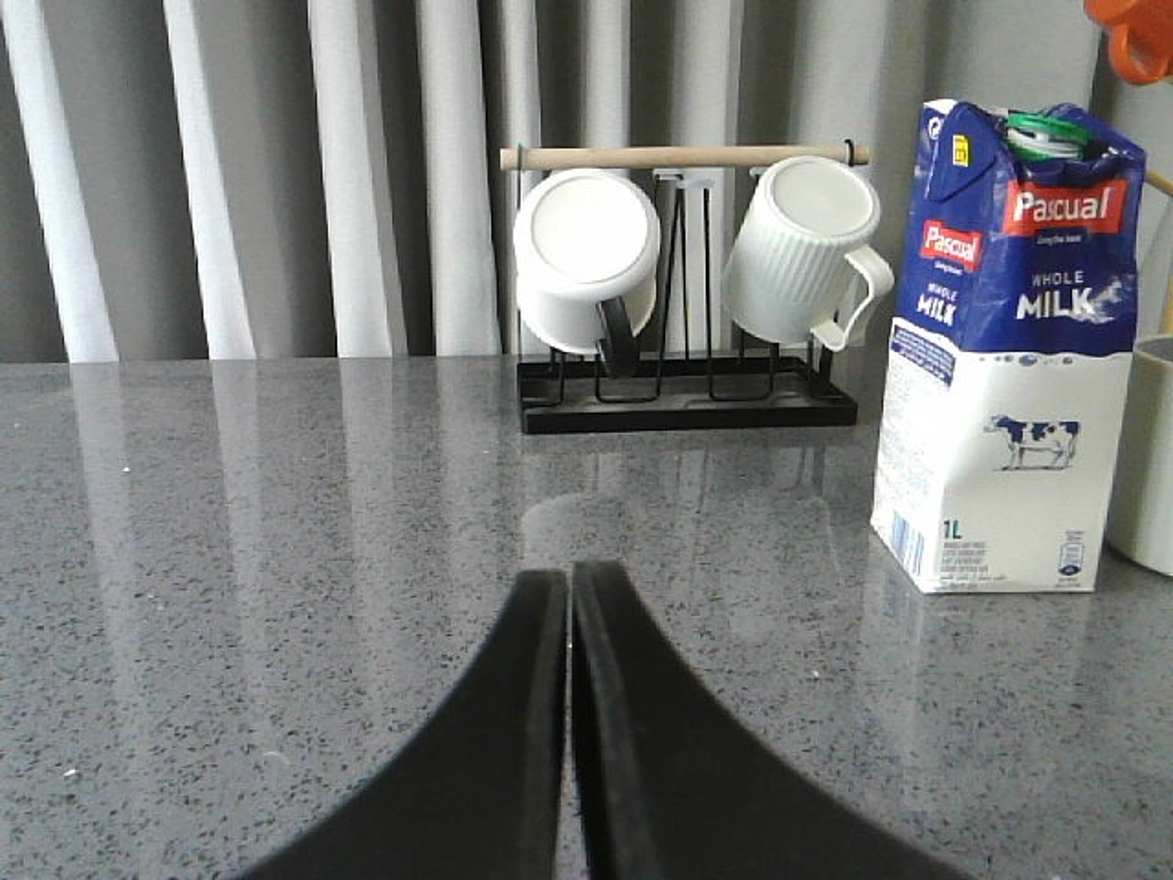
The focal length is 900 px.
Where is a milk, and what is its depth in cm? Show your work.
Pixel: (1005, 349)
Endpoints: (985, 592), (1037, 112)
Span in pixels = √((1037 − 985)² + (592 − 112)²) = 483 px
Physical span ≈ 19.5 cm
Distance = focal length × physical span / span in pixels = 900 × 19.5 / 483 = 36.3 cm
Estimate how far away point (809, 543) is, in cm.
43.5
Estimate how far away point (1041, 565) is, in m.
0.382
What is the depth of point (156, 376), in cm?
71.1
